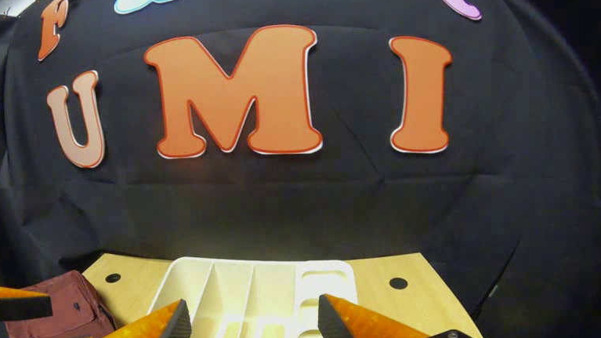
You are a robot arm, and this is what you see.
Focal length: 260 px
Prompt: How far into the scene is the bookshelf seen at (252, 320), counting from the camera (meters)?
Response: 0.434 meters

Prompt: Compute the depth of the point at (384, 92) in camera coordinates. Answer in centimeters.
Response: 47.5 centimeters

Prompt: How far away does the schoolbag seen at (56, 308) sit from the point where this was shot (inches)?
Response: 10.4 inches

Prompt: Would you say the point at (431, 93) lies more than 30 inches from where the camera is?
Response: no

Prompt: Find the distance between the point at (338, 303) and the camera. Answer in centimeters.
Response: 12.4 centimeters

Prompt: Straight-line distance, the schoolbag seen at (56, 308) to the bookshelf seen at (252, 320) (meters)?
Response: 0.455 meters

